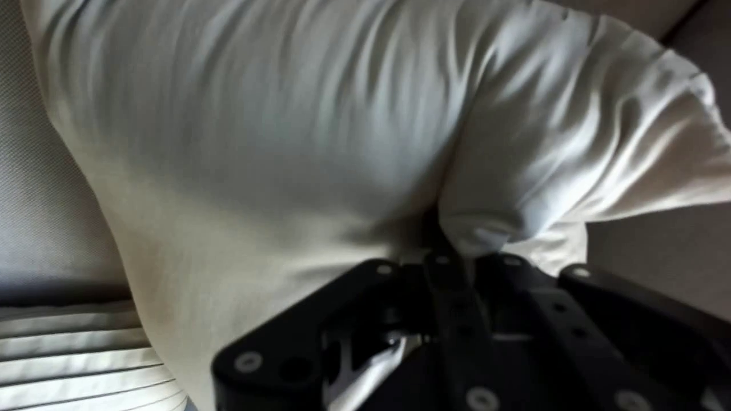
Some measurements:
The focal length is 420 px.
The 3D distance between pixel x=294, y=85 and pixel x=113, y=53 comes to 0.057 m.
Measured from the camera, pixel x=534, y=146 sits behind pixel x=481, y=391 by 0.065 m.
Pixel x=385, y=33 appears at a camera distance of 0.137 m.
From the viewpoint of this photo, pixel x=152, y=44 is 0.132 m away.
